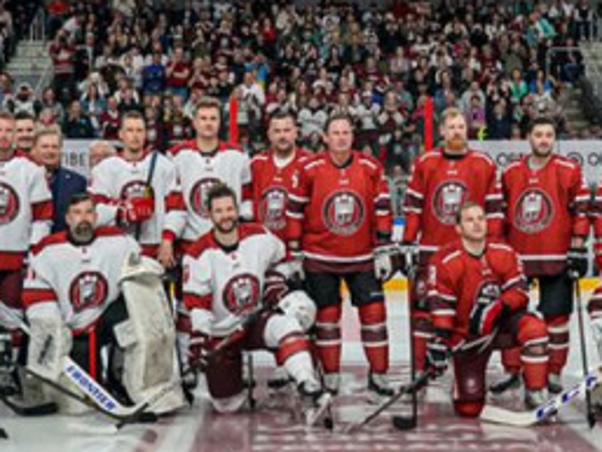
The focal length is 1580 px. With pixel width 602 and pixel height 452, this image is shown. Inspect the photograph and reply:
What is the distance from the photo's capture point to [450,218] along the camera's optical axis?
9820mm

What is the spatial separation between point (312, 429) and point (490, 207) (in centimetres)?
186

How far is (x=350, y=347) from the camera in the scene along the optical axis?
492 inches

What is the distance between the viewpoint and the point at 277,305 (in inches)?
356

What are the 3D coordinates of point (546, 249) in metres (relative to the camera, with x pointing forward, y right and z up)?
(9.88, 1.54, -0.15)

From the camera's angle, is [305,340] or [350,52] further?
[350,52]

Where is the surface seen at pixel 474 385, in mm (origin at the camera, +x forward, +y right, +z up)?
(9141, 997, -911)

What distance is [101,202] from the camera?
9.84 metres

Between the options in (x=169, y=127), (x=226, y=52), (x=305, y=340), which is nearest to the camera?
(x=305, y=340)

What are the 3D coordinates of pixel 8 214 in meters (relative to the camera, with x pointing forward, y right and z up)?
(9.77, -1.80, 0.08)

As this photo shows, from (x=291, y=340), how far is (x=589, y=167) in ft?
28.7

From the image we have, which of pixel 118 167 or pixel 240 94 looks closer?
pixel 118 167

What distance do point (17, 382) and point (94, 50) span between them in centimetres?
1436

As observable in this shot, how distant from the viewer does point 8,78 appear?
70.7ft

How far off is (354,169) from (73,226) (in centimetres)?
179

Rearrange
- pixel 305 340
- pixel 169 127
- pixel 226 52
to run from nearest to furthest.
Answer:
pixel 305 340 → pixel 169 127 → pixel 226 52

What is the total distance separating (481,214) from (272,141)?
1518 mm

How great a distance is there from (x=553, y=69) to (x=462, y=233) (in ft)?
46.9

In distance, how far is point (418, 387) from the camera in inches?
343

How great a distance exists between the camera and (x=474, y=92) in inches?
787

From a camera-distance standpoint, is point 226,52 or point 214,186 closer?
point 214,186

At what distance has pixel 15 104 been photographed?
19462 millimetres

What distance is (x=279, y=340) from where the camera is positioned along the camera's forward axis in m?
8.88
